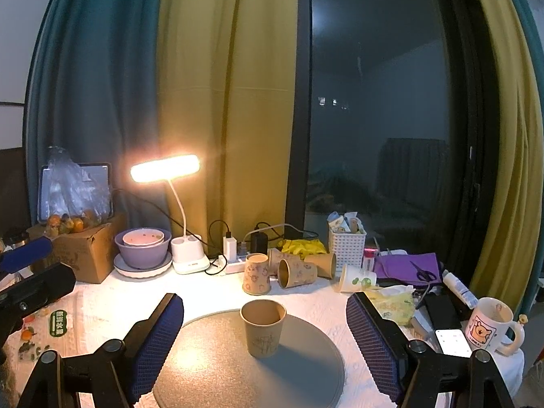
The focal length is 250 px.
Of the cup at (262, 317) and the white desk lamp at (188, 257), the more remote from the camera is the white desk lamp.
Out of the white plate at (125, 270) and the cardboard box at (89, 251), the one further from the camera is the white plate.
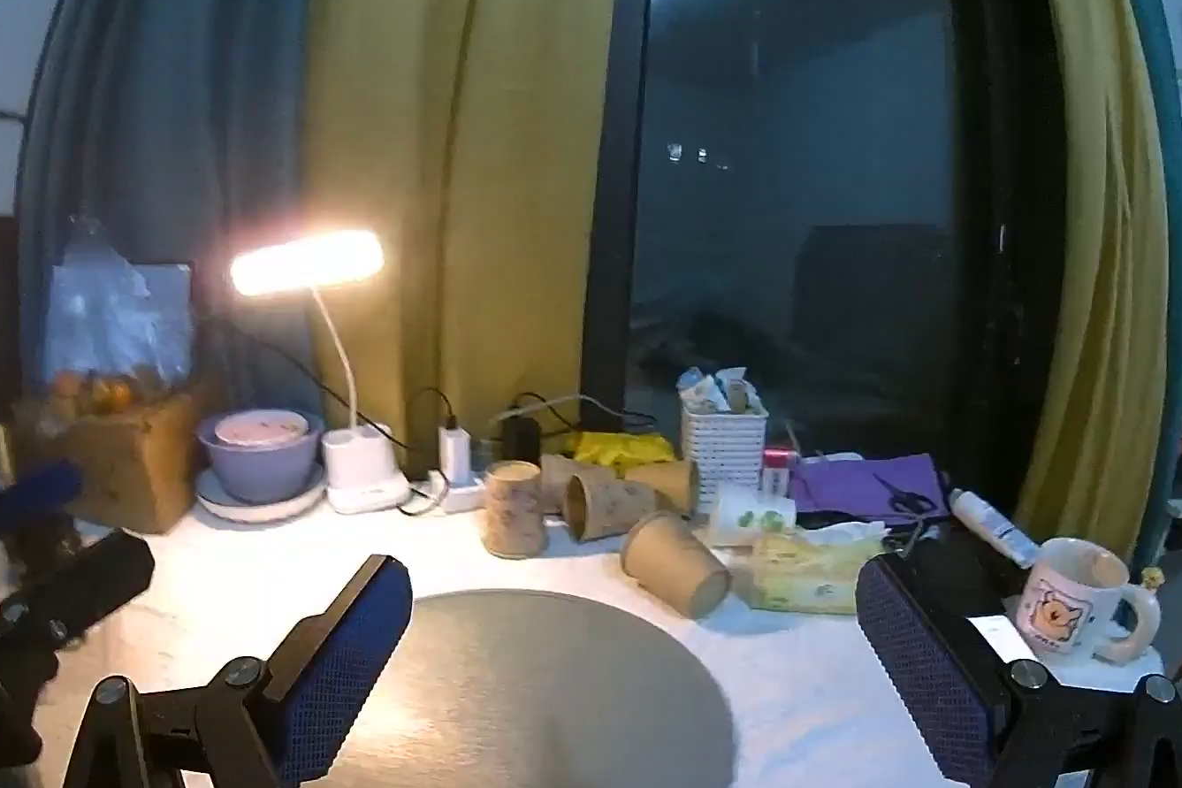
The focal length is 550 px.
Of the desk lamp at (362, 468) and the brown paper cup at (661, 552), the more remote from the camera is the desk lamp.
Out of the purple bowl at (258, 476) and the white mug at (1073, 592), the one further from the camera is the purple bowl.
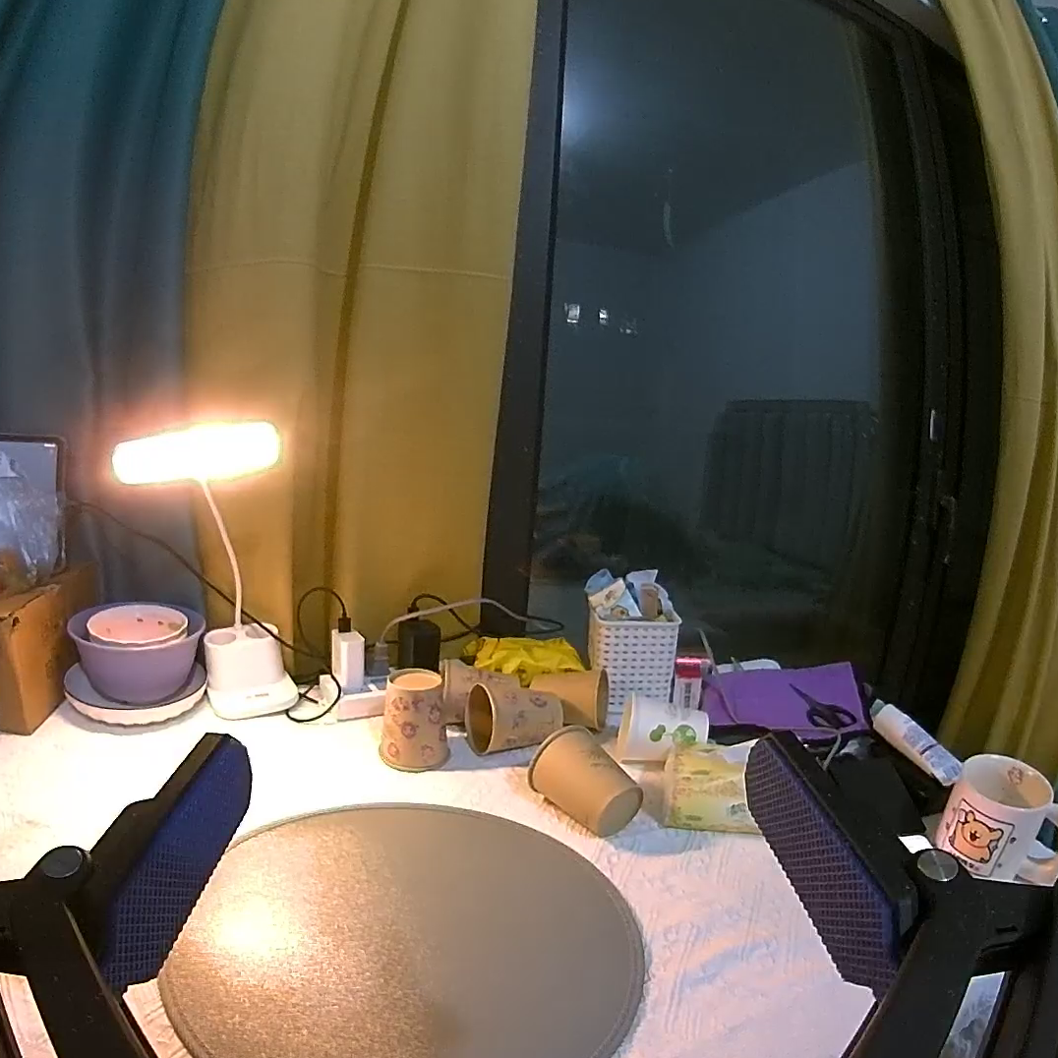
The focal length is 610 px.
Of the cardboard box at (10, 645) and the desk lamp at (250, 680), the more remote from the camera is the desk lamp.
